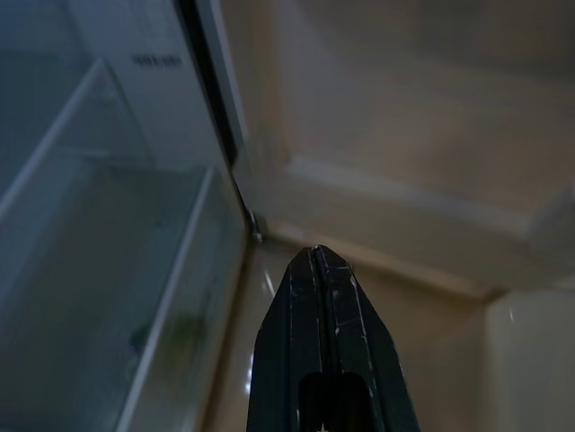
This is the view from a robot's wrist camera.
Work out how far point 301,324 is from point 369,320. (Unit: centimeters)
1.4 centimeters
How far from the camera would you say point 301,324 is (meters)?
0.073 meters
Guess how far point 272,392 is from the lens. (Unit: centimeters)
6.4 centimeters
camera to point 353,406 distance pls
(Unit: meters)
0.065 meters
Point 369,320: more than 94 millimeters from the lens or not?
no
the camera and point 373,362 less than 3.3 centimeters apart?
no
